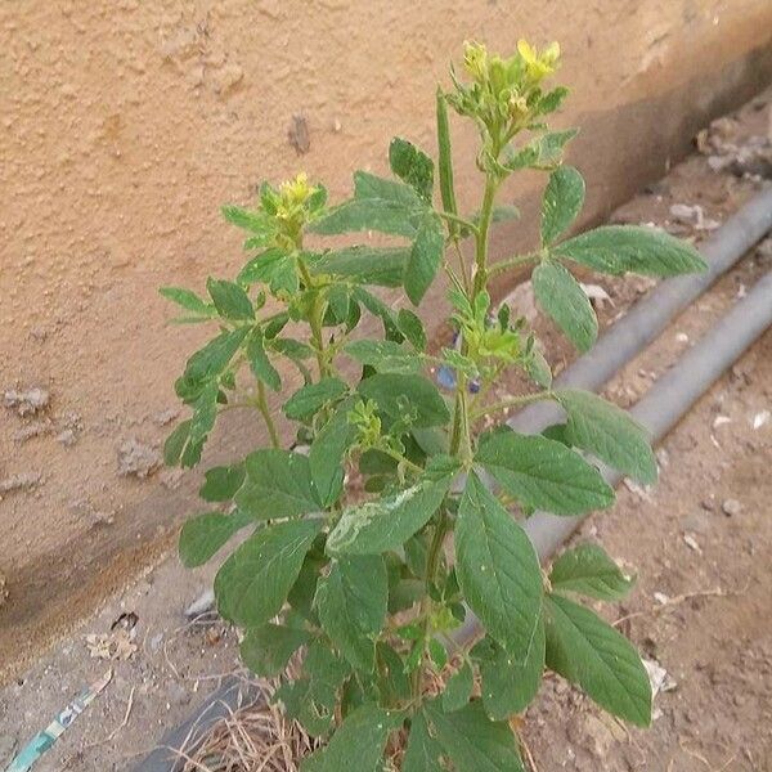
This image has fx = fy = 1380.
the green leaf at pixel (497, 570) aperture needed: 3.1 cm.
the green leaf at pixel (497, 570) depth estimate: 51.7 cm.
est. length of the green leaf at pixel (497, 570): 7.2 cm.
